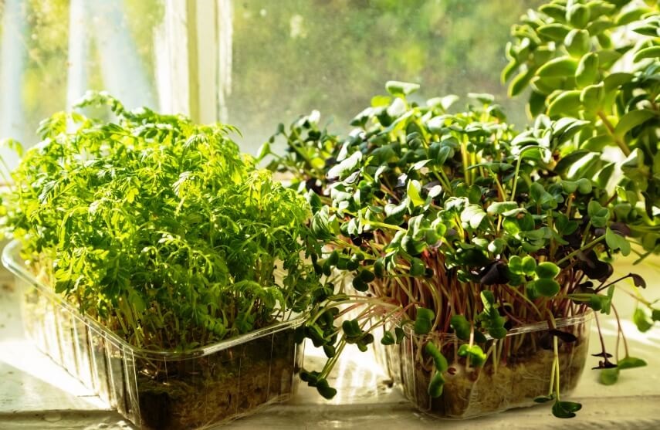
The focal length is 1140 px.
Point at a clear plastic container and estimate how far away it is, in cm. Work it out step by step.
Location: (494, 375)
Opposite edges: (395, 381), (587, 355)
Apparent size = √((587 - 395)² + (381 - 355)²) = 194 px
Physical size ≈ 11.7 cm
Depth = focal length · physical size / apparent size = 1140 · 11.7 / 194 = 68.8 cm
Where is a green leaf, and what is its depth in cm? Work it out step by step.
Location: (558, 67)
Opposite edges: (536, 72), (577, 63)
Apparent size = √((577 - 536)² + (72 - 63)²) = 42 px
Physical size ≈ 2.7 cm
Depth = focal length · physical size / apparent size = 1140 · 2.7 / 42 = 73.3 cm
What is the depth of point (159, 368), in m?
0.64
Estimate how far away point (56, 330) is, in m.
0.76
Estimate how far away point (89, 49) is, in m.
0.89
